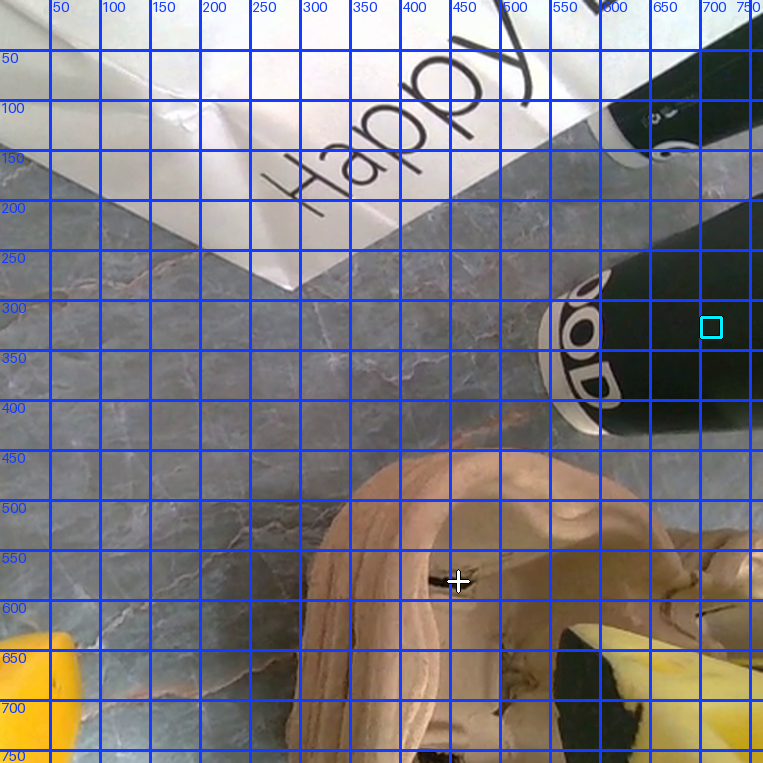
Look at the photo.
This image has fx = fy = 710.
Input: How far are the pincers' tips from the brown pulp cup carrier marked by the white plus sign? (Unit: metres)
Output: Close to 0.119 metres.
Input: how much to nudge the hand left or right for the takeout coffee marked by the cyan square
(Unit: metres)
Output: That's 0.122 metres right.
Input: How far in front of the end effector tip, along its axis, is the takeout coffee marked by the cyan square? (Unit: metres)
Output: It's 0.138 metres.
